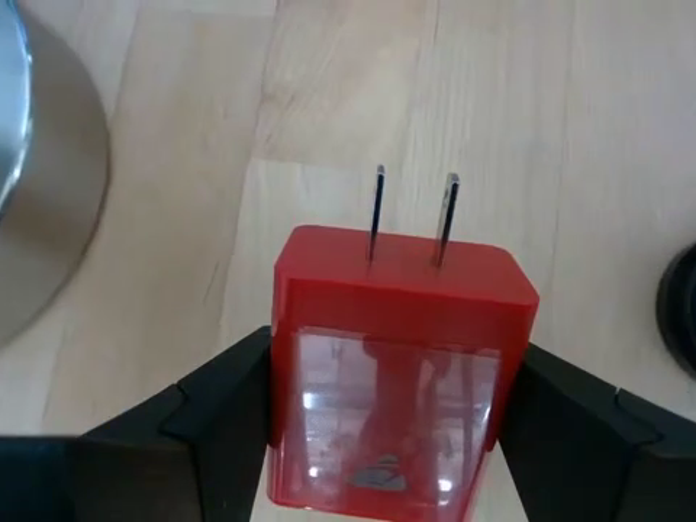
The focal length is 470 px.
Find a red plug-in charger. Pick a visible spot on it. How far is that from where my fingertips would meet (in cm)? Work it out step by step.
Where the fingertips would meet: at (378, 348), depth ≈ 11.0 cm
Red plug-in charger: at (406, 311), depth ≈ 8.1 cm
Ahead = object depth − fingertip depth = 8.1 − 11.0 = -2.9 cm
Right of the fingertips ≈ 0.2 cm
Down from the fingertips ≈ -1.1 cm
Total distance = √(ahead² + right² + down²) = √((-2.9)² + 0.2² + (-1.1)²) = 3.1 cm
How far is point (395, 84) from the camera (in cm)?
14.5
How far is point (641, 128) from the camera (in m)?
0.138
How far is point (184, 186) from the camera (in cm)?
14.5
